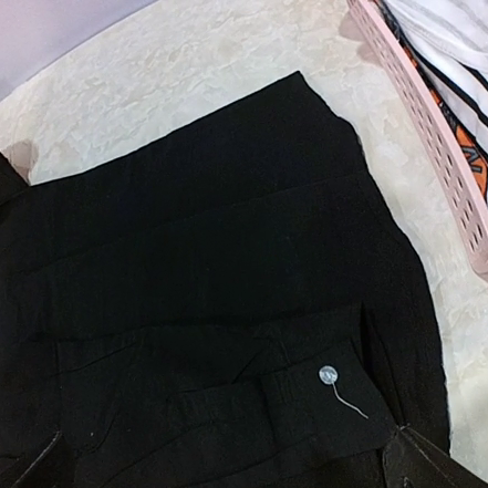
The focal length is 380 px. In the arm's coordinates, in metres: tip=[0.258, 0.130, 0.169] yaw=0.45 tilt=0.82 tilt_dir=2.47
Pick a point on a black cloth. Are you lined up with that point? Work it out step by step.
Black cloth: at (151, 307)
Where the gripper would land if it went straight down: (325, 407)
Gap right in the picture ≈ -0.139 m
Gap up in the picture ≈ 0.077 m
Picture right, in the arm's axes = (cos(yaw), sin(yaw)) = (cos(0.45), sin(0.45)) = (0.900, 0.435)
Picture up, in the arm's axes = (-sin(yaw), cos(yaw)) = (-0.435, 0.900)
Move = gap right × picture right + gap up × picture up = -0.139 × (0.900, 0.435) + 0.077 × (-0.435, 0.900) = (-0.159, 0.009) m
Goal = tip + move = (0.258, 0.130) + (-0.159, 0.009) = (0.099, 0.139) m
Length of the move = √((-0.159)² + 0.009²) = 0.159 m
Lined up (within 0.02 m)? 0.159 ≥ 0.02, so no
